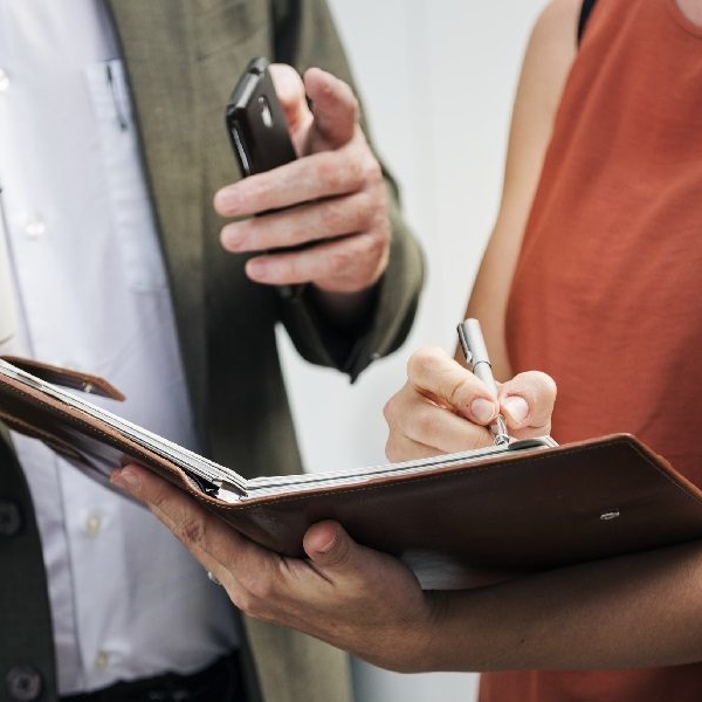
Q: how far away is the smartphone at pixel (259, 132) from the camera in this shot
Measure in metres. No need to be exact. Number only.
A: 1.3
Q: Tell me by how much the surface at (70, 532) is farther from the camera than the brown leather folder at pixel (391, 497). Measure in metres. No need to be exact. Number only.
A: 0.4
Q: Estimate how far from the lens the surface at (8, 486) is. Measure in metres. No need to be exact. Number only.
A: 1.4
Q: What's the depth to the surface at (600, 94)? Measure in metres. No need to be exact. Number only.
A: 1.3
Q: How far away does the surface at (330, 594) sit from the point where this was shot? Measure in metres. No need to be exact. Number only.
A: 1.1
